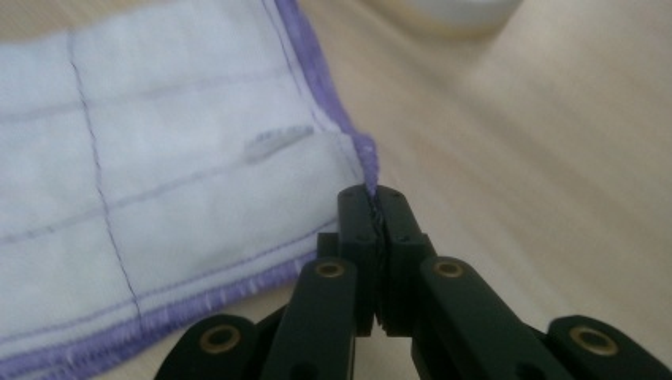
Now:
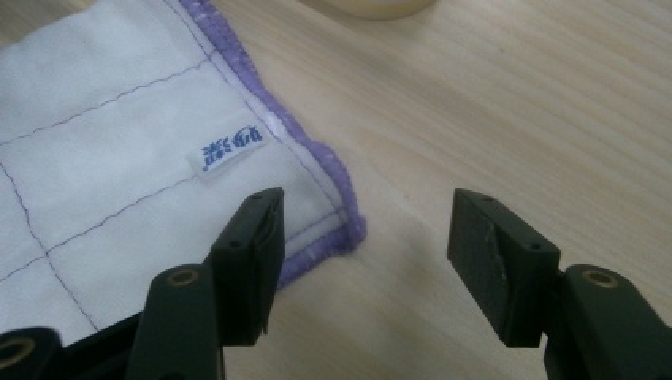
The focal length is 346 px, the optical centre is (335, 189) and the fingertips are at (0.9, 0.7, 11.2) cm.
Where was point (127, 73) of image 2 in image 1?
[214, 64]
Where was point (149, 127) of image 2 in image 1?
[221, 114]
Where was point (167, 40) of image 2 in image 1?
[256, 41]
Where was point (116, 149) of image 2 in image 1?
[187, 127]
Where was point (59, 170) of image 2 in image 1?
[134, 136]
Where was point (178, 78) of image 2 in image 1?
[257, 76]
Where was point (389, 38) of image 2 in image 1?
[452, 60]
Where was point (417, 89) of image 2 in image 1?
[471, 108]
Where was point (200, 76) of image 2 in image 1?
[276, 78]
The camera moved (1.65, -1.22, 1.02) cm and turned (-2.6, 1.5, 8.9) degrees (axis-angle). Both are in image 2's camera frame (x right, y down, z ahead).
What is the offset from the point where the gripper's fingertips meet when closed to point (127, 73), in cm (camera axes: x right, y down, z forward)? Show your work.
Same point in image 1: (214, 64)
Lens distortion: small
Without the rotation = (214, 64) rotated by (2.6, -1.5, -8.9) degrees = (182, 66)
Shift in x = 182 - 127 = 55 px
Pixels from centre = 182 - 335 = -153 px
Depth = (focal length * move right - pixels from centre * move ahead) / shift = (346 * 1.65 - (-153) * 1.02) / 55 = (570.9 - (-156.06)) / 55 = 726.96 / 55 = 13.2 cm
Right of the camera = (x - centre x) * depth / focal length = (127 - 335) * 13.2 / 346 = -7.9 cm
Down from the camera = (y - centre y) * depth / focal length = (73 - 189) * 13.2 / 346 = -4.4 cm
Offset = (right, down, depth) - fingertips = (-7.9, -4.4, 13.2) - (0.9, 0.7, 11.2) = (-8.8, -5.1, 2.0) cm
Between the fingers? no
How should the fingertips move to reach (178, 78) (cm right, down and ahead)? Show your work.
Same point in image 1: (257, 76)
Lens distortion: small
Without the rotation = (257, 76) rotated by (2.6, -1.5, -8.9) degrees = (228, 72)
Shift in x = 228 - 178 = 50 px
Pixels from centre = 228 - 335 = -107 px
Depth = (focal length * move right - pixels from centre * move ahead) / shift = (346 * 1.65 - (-107) * 1.02) / 50 = (570.9 - (-109.14)) / 50 = 680.04 / 50 = 13.6 cm
Right of the camera = (x - centre x) * depth / focal length = (178 - 335) * 13.6 / 346 = -6.2 cm
Down from the camera = (y - centre y) * depth / focal length = (78 - 189) * 13.6 / 346 = -4.4 cm
Offset = (right, down, depth) - fingertips = (-6.2, -4.4, 13.6) - (0.9, 0.7, 11.2) = (-7.1, -5.1, 2.4) cm
Between the fingers? no
